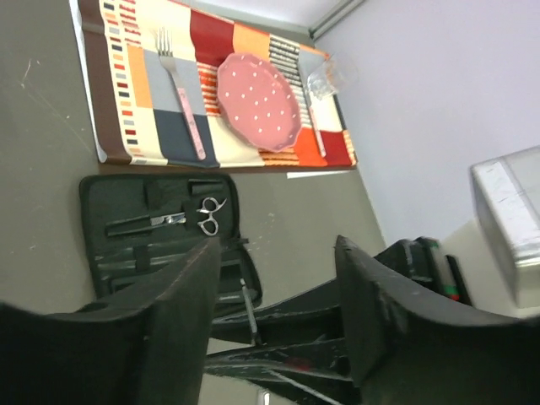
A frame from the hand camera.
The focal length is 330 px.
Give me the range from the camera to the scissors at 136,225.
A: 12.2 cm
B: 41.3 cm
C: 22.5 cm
B
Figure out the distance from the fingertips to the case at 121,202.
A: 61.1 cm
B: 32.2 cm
B
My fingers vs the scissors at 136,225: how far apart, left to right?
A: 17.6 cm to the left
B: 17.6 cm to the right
A
